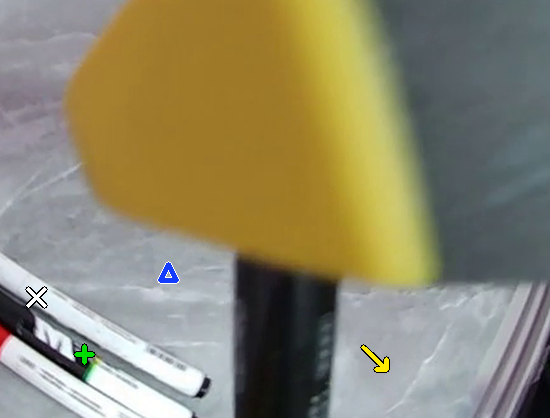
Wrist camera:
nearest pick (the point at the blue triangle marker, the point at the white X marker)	point at the white X marker
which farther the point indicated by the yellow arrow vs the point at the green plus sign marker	point indicated by the yellow arrow
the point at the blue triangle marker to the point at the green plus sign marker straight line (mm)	77
